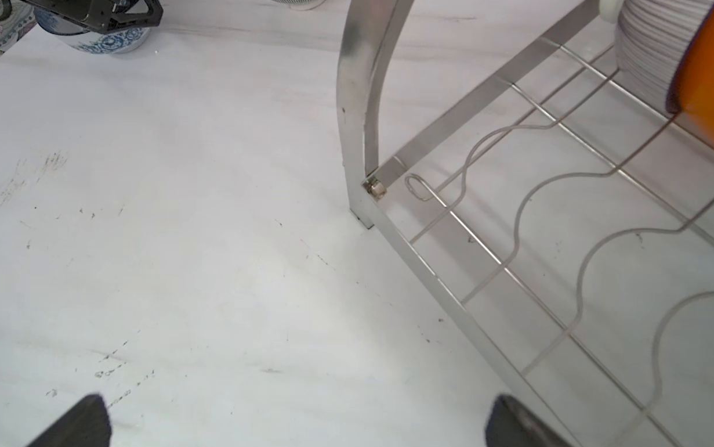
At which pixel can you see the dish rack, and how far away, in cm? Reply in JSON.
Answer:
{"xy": [373, 46], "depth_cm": 14.0}

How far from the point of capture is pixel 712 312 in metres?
0.25

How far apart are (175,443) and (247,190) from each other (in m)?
0.16

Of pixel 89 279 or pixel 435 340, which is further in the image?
pixel 89 279

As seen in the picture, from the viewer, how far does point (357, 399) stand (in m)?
0.23

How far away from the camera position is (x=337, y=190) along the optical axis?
0.28m

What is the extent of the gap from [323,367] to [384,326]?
4.4cm

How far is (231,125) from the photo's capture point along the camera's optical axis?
30.8 cm

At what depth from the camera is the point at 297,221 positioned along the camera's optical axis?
27.6 centimetres

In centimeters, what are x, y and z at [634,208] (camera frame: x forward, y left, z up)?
(26.7, -16.5, 1.0)

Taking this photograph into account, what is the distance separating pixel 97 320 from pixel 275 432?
0.15 metres

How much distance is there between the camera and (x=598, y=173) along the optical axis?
10.88 inches

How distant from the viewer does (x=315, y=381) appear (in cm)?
23.9

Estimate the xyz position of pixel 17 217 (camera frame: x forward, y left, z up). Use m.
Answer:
(0.288, 0.288, 0.004)

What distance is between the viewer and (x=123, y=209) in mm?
286

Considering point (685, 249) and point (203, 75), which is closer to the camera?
point (685, 249)

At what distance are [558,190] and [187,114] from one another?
28.6 cm
